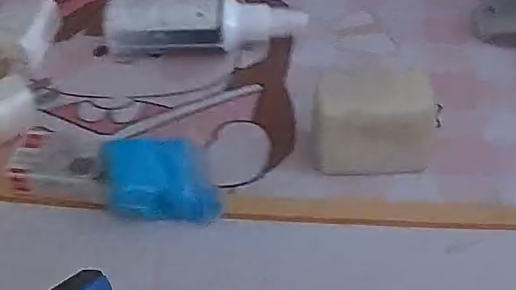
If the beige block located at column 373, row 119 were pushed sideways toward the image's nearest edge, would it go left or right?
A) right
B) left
A
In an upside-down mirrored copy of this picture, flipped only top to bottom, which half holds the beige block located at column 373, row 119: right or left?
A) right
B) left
A
